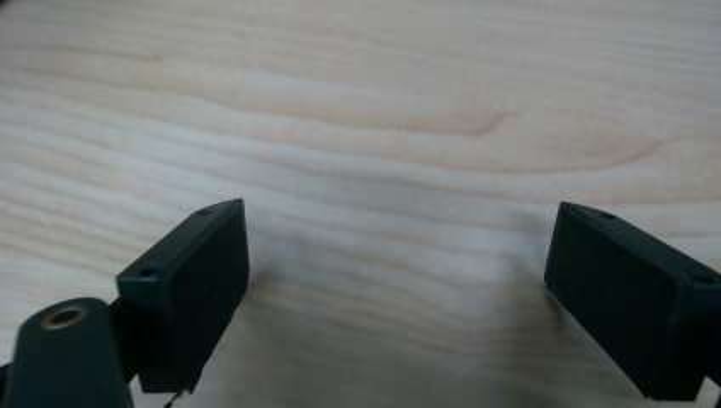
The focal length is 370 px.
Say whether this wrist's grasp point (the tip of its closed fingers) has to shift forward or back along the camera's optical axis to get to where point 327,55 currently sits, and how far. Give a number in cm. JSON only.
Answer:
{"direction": "forward", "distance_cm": 3.5}

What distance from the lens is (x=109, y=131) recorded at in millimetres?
130

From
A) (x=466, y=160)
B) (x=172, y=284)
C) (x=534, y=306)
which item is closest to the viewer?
(x=172, y=284)

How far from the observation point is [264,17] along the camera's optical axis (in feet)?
0.52

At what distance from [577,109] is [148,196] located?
152 mm

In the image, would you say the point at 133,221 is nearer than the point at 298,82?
Yes

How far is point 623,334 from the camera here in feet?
0.23

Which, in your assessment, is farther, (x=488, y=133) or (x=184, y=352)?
(x=488, y=133)

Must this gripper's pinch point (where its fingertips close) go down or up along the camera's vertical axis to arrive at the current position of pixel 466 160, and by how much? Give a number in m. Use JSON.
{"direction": "up", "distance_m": 0.021}

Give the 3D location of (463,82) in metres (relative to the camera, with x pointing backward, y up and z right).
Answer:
(-0.140, 0.046, 0.039)

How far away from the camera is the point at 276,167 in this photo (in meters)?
0.12

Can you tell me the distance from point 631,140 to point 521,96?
0.132 feet

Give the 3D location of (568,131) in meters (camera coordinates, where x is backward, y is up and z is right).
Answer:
(-0.130, 0.025, 0.074)

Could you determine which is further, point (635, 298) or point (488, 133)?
point (488, 133)

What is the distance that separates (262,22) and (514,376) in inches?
6.23

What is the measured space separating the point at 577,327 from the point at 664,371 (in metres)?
0.04

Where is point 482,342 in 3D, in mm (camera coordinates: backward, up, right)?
(-98, -37, 32)

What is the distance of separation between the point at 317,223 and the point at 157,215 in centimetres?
5.0

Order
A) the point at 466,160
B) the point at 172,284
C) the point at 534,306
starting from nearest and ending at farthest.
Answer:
the point at 172,284 < the point at 534,306 < the point at 466,160

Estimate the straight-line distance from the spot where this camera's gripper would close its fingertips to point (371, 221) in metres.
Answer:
0.005

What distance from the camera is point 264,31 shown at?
15.4 cm

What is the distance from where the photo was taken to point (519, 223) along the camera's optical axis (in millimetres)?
113

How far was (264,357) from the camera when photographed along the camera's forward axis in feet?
0.32

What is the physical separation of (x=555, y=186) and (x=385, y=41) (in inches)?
3.40

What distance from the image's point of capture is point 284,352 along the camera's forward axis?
3.80 inches

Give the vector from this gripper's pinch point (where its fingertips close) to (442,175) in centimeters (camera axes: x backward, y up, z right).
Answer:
(-0.9, 1.6, 1.8)

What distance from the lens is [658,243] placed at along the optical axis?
0.07m
